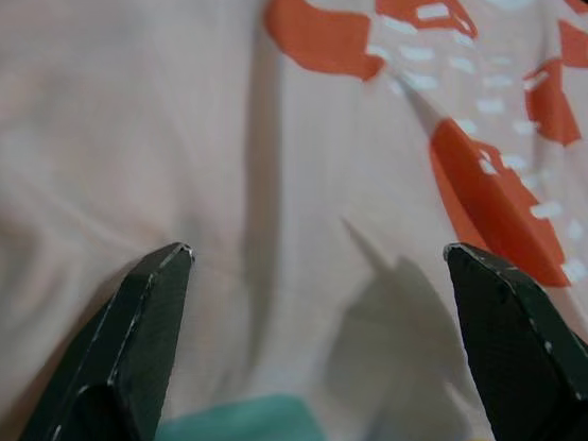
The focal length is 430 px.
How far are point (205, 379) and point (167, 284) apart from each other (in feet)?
0.077

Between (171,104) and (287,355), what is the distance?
0.224ft

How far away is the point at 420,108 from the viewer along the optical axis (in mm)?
150

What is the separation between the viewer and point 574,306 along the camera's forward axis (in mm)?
133

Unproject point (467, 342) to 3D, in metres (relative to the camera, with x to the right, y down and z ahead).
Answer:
(0.039, 0.027, 0.098)

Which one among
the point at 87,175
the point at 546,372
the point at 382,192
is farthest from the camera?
the point at 382,192

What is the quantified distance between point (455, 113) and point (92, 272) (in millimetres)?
133

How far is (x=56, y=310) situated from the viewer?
8.4 centimetres

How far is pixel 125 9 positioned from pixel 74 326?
8.4 centimetres

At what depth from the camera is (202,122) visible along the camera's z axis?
113 millimetres

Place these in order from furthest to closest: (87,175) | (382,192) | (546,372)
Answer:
(382,192), (87,175), (546,372)

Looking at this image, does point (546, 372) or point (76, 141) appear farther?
point (76, 141)

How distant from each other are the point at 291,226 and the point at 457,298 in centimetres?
4.4

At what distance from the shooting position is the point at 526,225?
14.1 centimetres

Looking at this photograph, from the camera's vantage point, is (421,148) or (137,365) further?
(421,148)

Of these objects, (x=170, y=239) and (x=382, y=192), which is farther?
(x=382, y=192)

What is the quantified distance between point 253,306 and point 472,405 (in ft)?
0.193

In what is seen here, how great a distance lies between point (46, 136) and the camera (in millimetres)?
97

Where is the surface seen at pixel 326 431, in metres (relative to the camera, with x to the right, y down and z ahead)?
(0.007, 0.046, 0.095)

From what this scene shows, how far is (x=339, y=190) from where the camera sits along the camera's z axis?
4.71 inches

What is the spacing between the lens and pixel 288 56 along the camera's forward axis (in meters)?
0.129

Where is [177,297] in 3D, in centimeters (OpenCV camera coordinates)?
(-2.6, 1.7, 9.5)

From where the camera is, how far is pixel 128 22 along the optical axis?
0.373 feet
